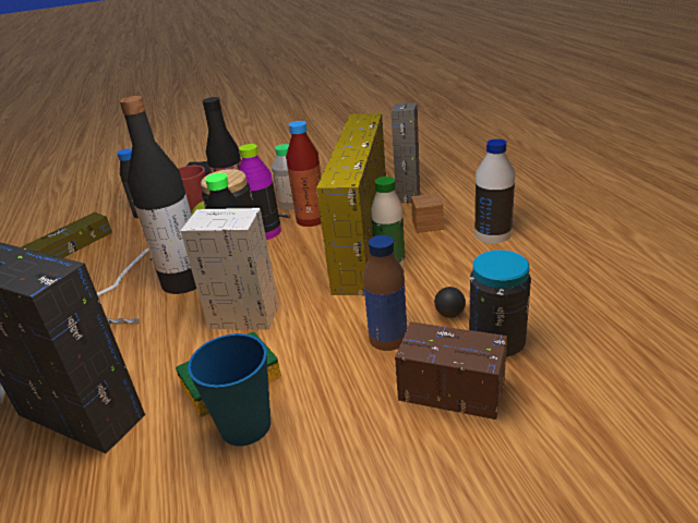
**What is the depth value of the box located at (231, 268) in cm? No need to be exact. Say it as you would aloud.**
seventy-seven centimetres

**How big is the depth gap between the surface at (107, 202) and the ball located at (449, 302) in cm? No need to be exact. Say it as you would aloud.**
forty-seven centimetres

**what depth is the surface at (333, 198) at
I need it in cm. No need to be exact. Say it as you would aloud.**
seventy-nine centimetres

